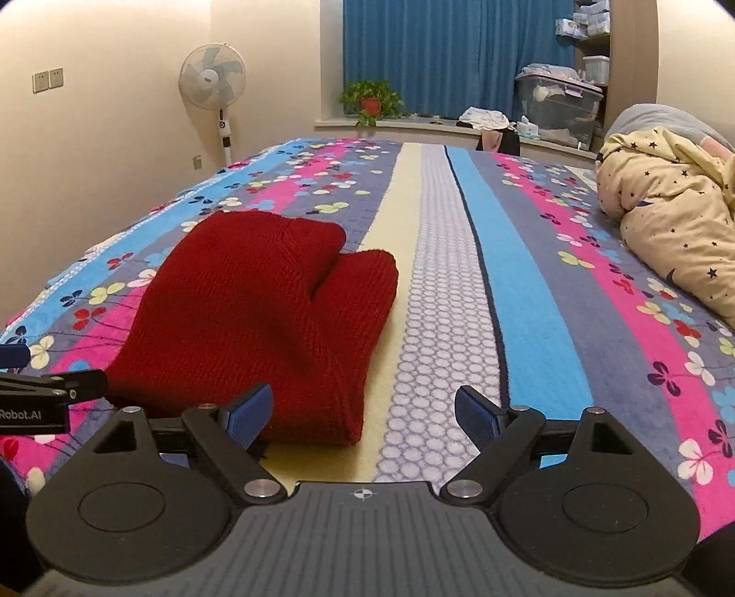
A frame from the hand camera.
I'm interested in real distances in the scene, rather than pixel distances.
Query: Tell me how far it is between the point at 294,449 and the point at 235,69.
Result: Approximately 2.100 metres.
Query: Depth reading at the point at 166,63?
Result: Approximately 1.388 metres.
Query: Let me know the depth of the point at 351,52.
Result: Approximately 2.164 metres.
